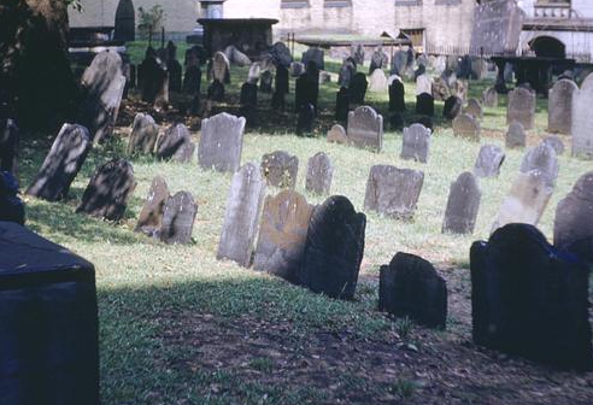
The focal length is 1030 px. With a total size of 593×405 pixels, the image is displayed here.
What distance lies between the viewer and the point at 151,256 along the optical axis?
7896 millimetres

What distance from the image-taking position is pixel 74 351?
14.0ft

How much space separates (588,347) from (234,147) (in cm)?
623

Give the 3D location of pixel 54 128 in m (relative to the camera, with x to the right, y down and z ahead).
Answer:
(-3.00, -0.92, 12.73)

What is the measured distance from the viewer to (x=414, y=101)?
61.0 ft

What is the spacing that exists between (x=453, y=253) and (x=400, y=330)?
2605 millimetres

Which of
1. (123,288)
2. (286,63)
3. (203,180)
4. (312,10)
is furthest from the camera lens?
(312,10)

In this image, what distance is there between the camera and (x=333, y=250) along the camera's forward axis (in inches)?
281

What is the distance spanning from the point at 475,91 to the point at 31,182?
1314 centimetres

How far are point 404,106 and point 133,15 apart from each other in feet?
46.9

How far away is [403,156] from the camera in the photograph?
42.0 ft

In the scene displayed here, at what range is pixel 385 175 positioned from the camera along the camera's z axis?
982 centimetres

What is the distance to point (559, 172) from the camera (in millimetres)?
12670

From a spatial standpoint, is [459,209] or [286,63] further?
[286,63]

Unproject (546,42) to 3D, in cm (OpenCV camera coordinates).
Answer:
(736, -470, 3014)

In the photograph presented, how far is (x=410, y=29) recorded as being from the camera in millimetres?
36688

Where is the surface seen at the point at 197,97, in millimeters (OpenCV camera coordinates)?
(-1529, -1623, 15747)

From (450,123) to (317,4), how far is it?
65.7ft

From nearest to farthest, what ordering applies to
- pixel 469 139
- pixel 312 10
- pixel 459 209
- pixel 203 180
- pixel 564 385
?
pixel 564 385 < pixel 459 209 < pixel 203 180 < pixel 469 139 < pixel 312 10

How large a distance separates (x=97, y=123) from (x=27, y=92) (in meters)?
0.98

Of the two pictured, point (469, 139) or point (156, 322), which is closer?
point (156, 322)

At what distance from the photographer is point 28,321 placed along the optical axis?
418 centimetres

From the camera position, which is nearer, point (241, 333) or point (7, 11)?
point (241, 333)
